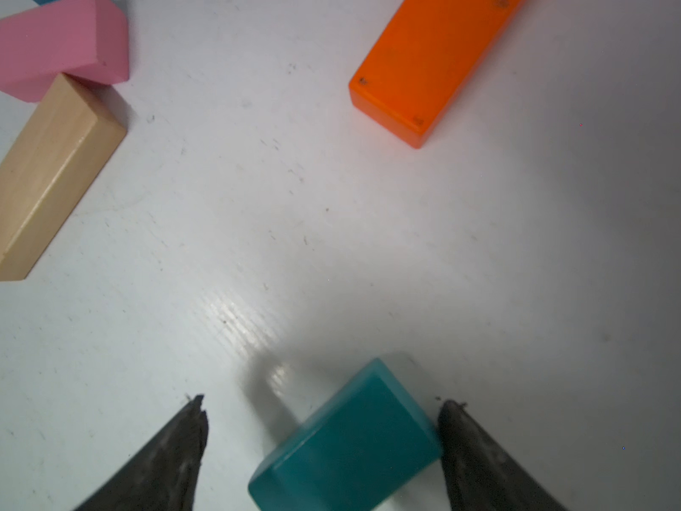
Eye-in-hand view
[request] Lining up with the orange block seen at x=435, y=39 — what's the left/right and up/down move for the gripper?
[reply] Right 3.0cm / up 10.3cm.
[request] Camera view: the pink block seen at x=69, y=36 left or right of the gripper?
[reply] Left.
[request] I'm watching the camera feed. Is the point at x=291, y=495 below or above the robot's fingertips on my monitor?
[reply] Below.
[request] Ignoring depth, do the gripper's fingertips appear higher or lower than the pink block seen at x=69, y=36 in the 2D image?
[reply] Lower.
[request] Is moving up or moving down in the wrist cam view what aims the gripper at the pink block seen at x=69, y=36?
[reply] Up.
